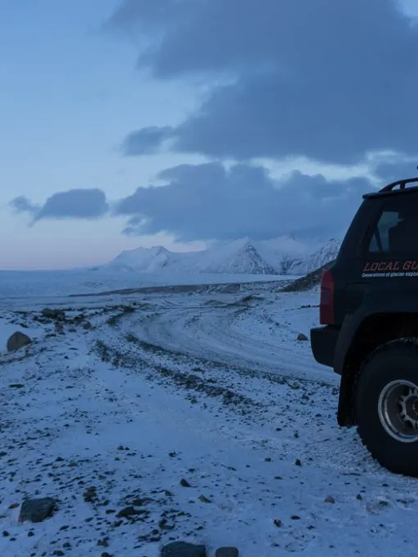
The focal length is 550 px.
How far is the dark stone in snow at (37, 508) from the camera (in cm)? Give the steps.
Edge pixels: (19, 511), (56, 509)
Real span ≈ 26.6 cm
Span in the image = √((56 − 19)² + (511 − 509)²) = 37 px
Depth = focal length × real span / span in the image = 550 × 26.6 / 37 = 395.4 cm
